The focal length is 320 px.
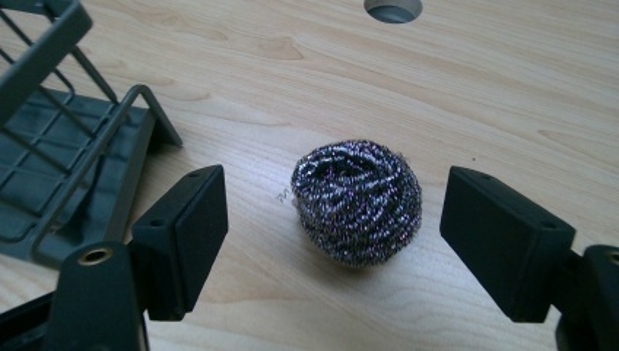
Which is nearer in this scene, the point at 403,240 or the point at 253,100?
the point at 403,240

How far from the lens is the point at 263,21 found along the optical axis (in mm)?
263

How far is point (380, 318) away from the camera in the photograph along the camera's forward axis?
0.521 ft

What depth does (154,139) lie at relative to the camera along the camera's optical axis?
0.211 metres

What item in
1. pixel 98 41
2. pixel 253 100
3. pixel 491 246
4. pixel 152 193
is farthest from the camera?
pixel 98 41

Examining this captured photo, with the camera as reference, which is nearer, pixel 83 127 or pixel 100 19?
pixel 83 127

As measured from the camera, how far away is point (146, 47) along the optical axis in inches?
10.03

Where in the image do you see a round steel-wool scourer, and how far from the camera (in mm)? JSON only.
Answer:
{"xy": [358, 199], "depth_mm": 135}

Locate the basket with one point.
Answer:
[51,146]

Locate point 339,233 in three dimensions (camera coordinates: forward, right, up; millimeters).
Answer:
(139, 14, -25)

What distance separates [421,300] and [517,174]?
0.332ft

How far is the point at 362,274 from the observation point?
16.9 cm

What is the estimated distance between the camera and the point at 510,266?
0.249 ft

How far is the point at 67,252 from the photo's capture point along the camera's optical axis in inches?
6.25

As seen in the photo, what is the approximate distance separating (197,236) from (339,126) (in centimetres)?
15.0

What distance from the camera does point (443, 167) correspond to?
0.198 meters

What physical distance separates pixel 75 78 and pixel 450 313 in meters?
0.303

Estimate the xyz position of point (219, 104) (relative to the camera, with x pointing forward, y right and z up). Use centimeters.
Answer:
(22.5, -6.3, 5.1)

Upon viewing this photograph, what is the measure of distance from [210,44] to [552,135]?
25.5cm
